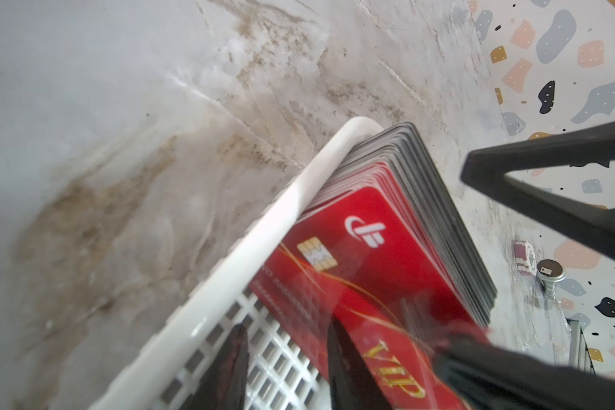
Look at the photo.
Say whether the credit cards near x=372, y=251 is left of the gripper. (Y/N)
N.
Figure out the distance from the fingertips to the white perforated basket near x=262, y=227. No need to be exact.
About 0.05 m.
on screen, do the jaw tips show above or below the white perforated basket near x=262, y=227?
Below.
